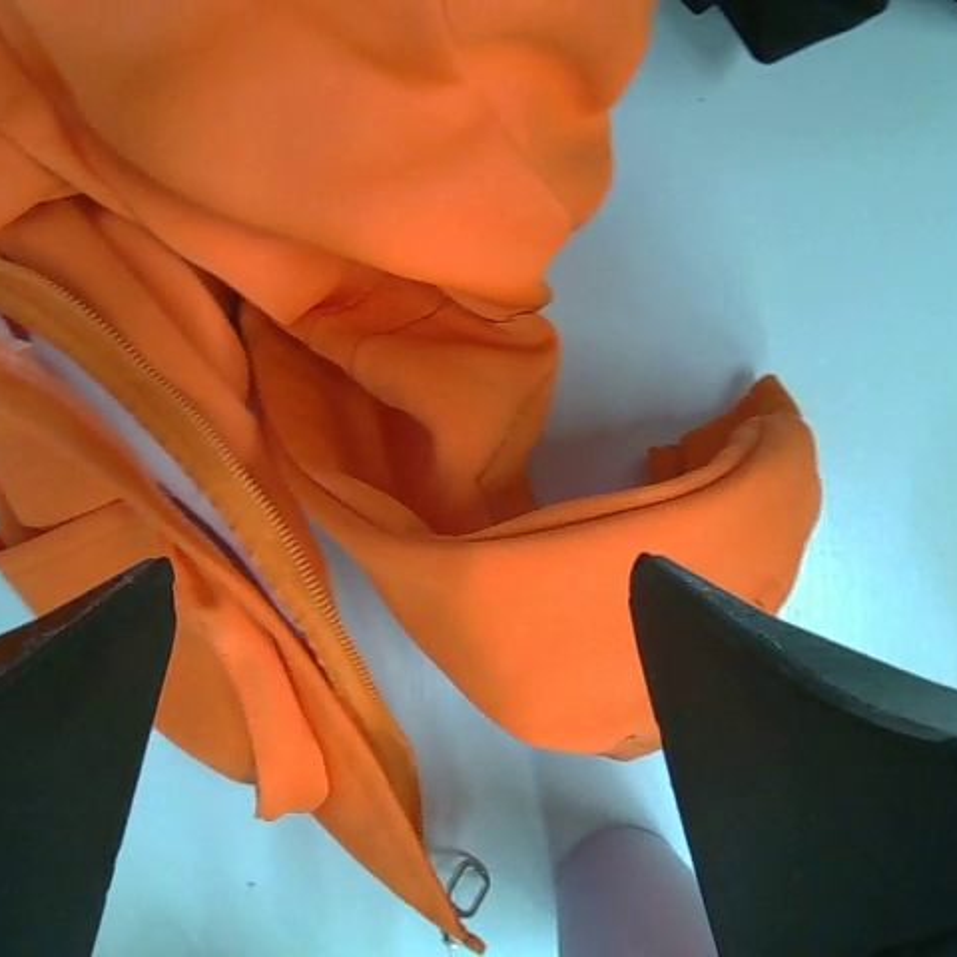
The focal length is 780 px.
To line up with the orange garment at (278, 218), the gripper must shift left.
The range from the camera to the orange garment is twenty-four centimetres.
